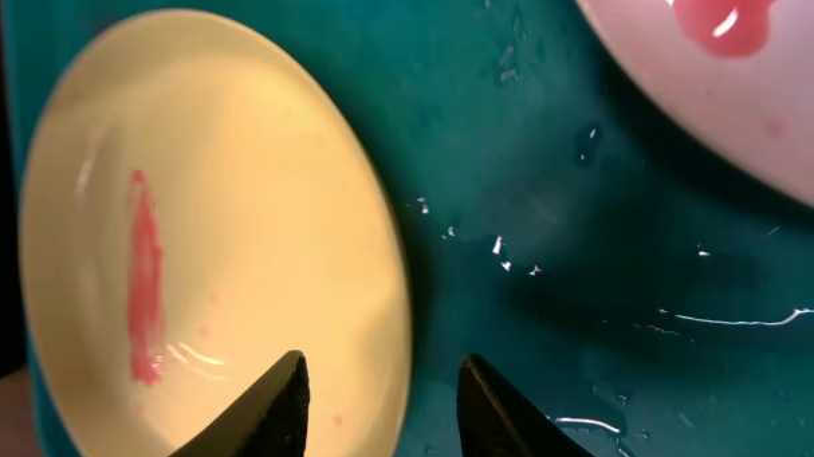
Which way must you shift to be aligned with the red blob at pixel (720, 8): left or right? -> right
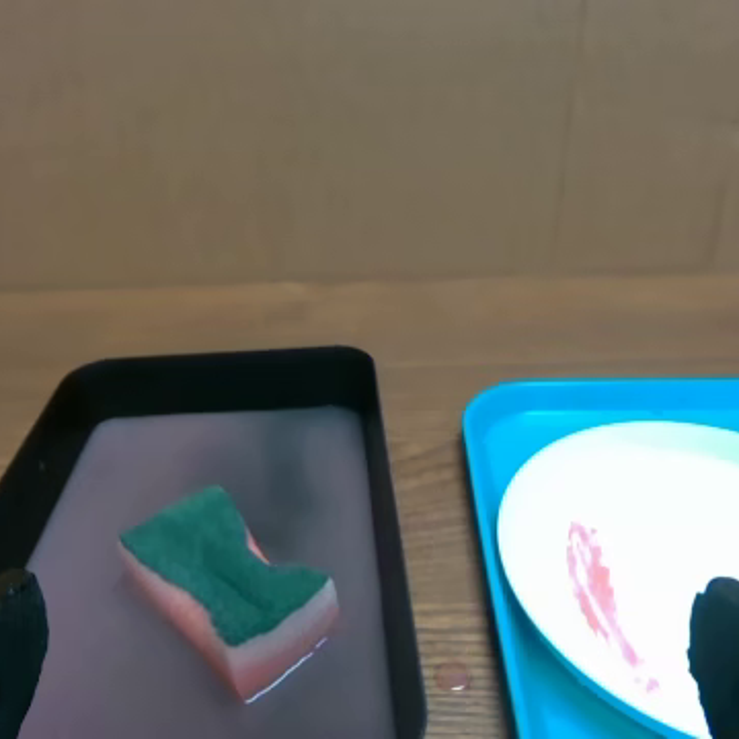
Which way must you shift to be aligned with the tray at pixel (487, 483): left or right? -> right
